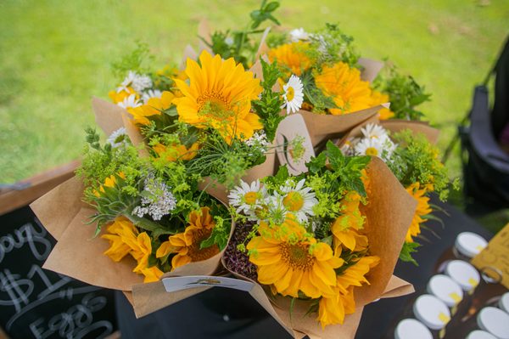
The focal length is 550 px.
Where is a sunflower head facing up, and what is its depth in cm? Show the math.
Location: (219, 97)
Opposite edges: (186, 67), (254, 130)
Span in pixels = √((254 − 186)² + (130 − 67)²) = 93 px
Actual span ≈ 12.2 cm
Distance from the camera = focal length × actual span / span in pixels = 550 × 12.2 / 93 = 72.2 cm
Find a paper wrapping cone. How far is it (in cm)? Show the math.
Location: (335, 123)
Opposite edges: (308, 129), (388, 106)
Span in pixels = √((388 − 308)² + (129 − 106)²) = 83 px
Actual span ≈ 12.6 cm
Distance from the camera = focal length × actual span / span in pixels = 550 × 12.6 / 83 = 83.5 cm
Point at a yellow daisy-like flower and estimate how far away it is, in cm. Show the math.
Location: (293, 261)
Opposite edges: (252, 239), (335, 283)
Span in pixels = √((335 − 252)² + (283 − 239)²) = 94 px
Actual span ≈ 12.1 cm
Distance from the camera = focal length × actual span / span in pixels = 550 × 12.1 / 94 = 70.8 cm
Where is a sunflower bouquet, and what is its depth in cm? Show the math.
Location: (405, 166)
Opposite edges: (381, 122), (432, 231)
Span in pixels = √((432 − 381)² + (231 − 122)²) = 120 px
Actual span ≈ 17.9 cm
Distance from the camera = focal length × actual span / span in pixels = 550 × 17.9 / 120 = 82.0 cm
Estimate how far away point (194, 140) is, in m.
0.717
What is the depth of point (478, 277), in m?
0.987
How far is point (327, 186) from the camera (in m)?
0.703
